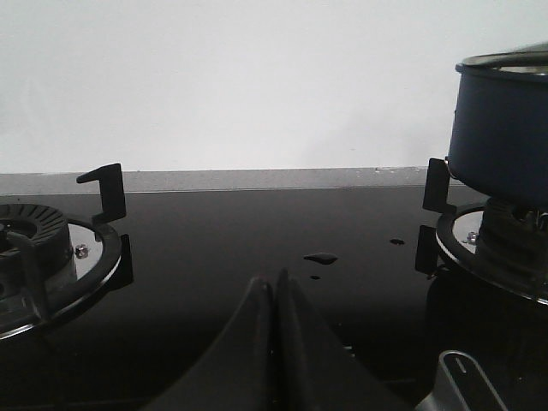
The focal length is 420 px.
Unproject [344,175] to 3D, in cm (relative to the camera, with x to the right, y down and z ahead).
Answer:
(9.2, -1.7, 55.3)

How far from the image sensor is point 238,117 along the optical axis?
54.5cm

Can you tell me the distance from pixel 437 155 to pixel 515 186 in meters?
0.317

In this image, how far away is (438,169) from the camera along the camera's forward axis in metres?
0.390

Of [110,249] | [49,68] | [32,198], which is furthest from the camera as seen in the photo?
[49,68]

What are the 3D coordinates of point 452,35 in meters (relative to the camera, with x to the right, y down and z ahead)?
(0.226, -0.194, 0.541)

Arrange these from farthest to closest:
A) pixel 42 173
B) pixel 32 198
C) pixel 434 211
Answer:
pixel 42 173
pixel 32 198
pixel 434 211

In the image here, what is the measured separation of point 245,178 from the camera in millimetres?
536

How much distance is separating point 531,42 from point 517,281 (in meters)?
0.399

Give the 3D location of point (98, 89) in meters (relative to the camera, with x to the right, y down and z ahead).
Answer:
(-0.212, -0.119, 0.512)

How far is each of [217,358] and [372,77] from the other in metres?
0.527

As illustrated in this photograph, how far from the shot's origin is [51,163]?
0.538m

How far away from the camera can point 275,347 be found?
92 millimetres

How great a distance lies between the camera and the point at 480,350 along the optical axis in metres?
0.245

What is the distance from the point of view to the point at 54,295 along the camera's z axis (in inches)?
10.81

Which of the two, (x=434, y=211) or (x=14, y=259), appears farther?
(x=434, y=211)

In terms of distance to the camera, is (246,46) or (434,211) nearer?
(434,211)

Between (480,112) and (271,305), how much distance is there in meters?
0.267

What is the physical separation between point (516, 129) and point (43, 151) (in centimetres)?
51.3

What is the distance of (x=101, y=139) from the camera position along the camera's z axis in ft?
1.751

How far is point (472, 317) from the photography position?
27.3cm

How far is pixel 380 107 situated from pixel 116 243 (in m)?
0.379
